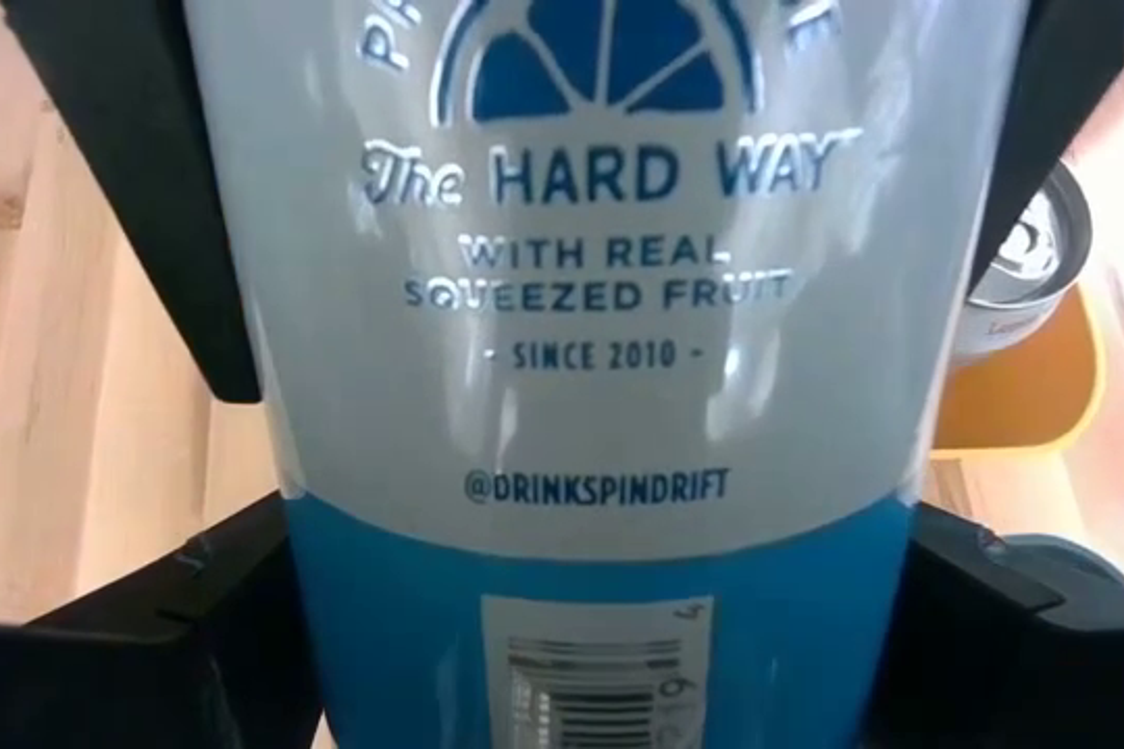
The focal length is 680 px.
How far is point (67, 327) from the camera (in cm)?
28.5
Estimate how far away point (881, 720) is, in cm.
7.8
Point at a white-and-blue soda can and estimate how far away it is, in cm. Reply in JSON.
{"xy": [602, 211], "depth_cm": 4.5}
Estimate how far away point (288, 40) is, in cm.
4.6
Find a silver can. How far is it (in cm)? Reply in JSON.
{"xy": [1037, 267], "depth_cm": 17.0}
